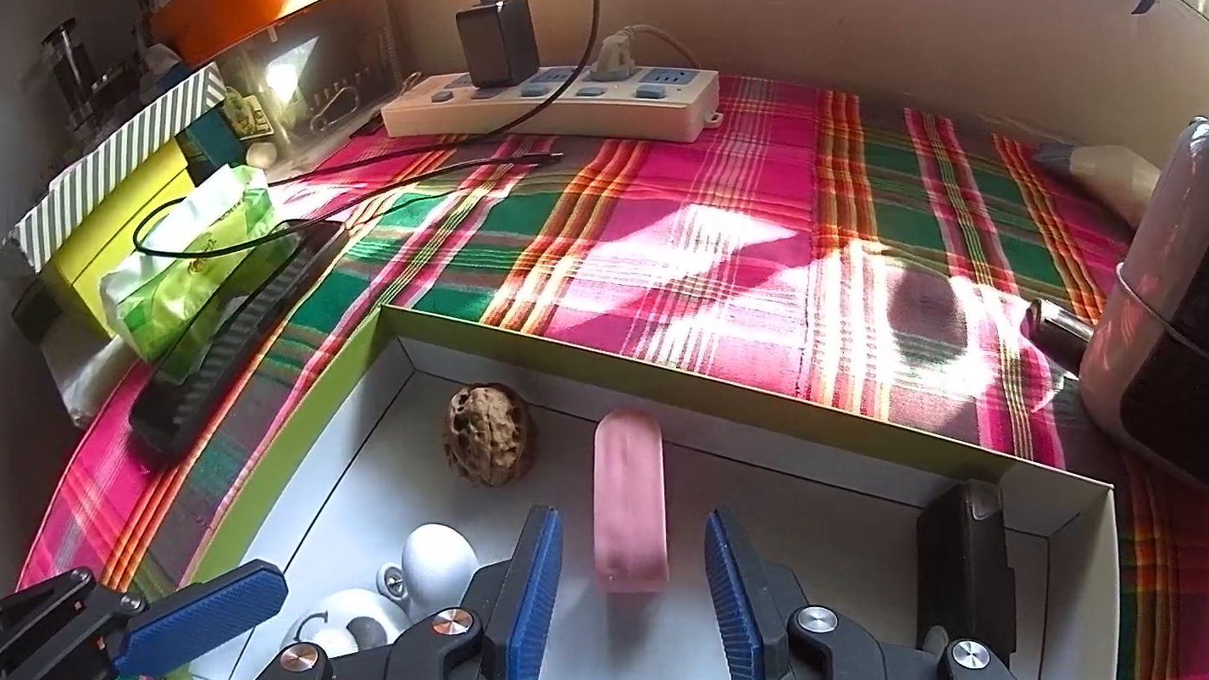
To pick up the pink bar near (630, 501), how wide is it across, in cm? 1.8 cm
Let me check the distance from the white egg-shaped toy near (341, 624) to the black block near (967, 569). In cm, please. 15.6 cm
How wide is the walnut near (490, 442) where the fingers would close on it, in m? 0.026 m
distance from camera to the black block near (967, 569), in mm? 101 mm
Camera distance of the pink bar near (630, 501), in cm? 12.6 cm
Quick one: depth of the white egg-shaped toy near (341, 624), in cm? 11.0 cm
